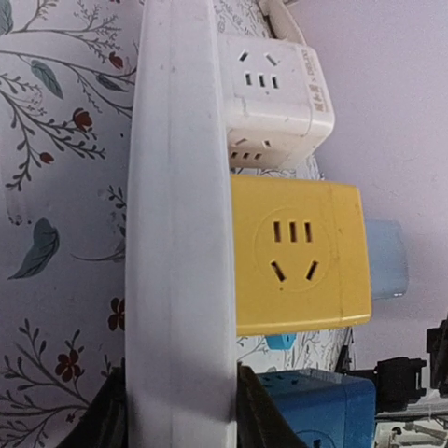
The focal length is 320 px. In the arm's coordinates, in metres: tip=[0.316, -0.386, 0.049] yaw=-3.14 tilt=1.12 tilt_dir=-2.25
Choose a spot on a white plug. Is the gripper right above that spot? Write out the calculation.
White plug: pixel (278, 109)
Where the gripper would land: (92, 365)
Error right in the image ≈ 0.028 m
Error up in the image ≈ 0.107 m
Image right, in the arm's axes = (cos(yaw), sin(yaw)) = (cos(-3.14), sin(-3.14)) = (-1.000, -0.002)
Image up, in the arm's axes = (-sin(yaw), cos(yaw)) = (0.002, -1.000)
Move = error right × image right + error up × image up = 0.028 × (-1.000, -0.002) + 0.107 × (0.002, -1.000) = (-0.028, -0.107) m
Target = tip + move = (0.316, -0.386) + (-0.028, -0.107) = (0.288, -0.493) m
Distance to move = √((-0.028)² + (-0.107)²) = 0.111 m
Lined up (within 0.02 m)? 0.111 ≥ 0.02, so no
